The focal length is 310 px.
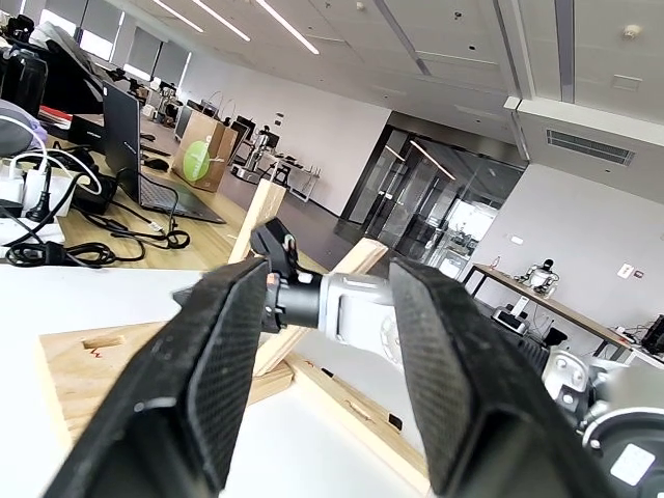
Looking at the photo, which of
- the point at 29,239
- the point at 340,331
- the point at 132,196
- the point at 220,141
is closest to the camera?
the point at 340,331

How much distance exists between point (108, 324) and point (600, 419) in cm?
49.1

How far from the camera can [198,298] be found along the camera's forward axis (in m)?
0.07

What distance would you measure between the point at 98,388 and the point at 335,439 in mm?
263

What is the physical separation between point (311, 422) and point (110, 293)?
32.8 centimetres

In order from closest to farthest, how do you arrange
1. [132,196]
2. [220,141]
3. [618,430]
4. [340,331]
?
[618,430] → [340,331] → [132,196] → [220,141]

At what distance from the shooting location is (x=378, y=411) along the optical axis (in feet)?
1.50

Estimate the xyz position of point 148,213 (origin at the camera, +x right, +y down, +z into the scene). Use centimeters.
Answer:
(-45.4, -11.1, 79.2)

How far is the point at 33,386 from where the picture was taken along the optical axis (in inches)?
11.05

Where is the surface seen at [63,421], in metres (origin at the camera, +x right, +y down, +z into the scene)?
(-0.210, 0.130, 0.247)

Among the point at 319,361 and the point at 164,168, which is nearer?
the point at 319,361

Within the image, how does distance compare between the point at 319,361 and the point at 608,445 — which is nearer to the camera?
the point at 608,445

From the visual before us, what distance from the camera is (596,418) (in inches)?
8.58

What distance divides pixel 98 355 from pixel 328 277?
24.1 cm

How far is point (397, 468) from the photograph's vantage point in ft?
1.27

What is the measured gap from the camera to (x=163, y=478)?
5.3 cm

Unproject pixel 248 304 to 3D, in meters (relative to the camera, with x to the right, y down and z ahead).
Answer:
(-0.021, 0.012, 0.080)

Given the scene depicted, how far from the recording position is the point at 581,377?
23.7 cm

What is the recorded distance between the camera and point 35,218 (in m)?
0.48

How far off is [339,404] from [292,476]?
12.3 cm

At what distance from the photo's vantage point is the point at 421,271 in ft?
0.26

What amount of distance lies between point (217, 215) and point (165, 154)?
77.2 centimetres

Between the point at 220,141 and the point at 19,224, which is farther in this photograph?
the point at 220,141
